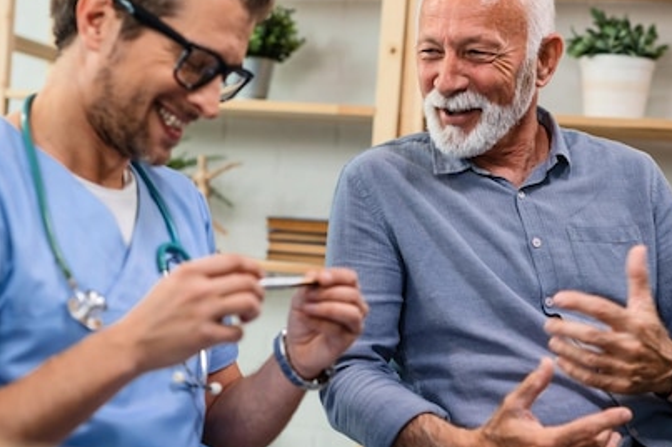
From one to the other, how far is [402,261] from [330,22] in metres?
2.27

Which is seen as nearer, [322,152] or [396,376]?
[396,376]

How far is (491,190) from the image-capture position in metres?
2.16

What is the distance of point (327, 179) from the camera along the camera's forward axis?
13.9 feet

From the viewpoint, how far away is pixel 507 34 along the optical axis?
2251 millimetres

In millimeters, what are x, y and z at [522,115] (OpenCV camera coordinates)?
(314, -181, 2246)

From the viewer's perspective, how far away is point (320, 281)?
1492 mm

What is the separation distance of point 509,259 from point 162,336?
0.96 meters

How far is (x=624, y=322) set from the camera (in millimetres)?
1898

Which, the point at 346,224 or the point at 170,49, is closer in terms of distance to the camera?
the point at 170,49

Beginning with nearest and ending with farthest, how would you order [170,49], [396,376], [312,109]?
[170,49] → [396,376] → [312,109]

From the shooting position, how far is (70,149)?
58.9 inches

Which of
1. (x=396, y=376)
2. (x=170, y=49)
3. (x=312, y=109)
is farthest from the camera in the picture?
(x=312, y=109)

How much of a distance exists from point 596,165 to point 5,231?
46.4 inches

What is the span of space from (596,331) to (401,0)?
2.11 metres

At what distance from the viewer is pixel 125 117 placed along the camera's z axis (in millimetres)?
1467

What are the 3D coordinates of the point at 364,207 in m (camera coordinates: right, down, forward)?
(0.04, -0.03, 2.10)

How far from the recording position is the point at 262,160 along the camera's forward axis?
14.0ft

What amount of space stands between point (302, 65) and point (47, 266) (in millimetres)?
2950

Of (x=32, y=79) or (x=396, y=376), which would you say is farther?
(x=32, y=79)

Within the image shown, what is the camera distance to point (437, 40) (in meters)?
2.22

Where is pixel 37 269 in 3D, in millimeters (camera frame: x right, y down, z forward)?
(-307, 47, 1357)

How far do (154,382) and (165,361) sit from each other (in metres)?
0.20
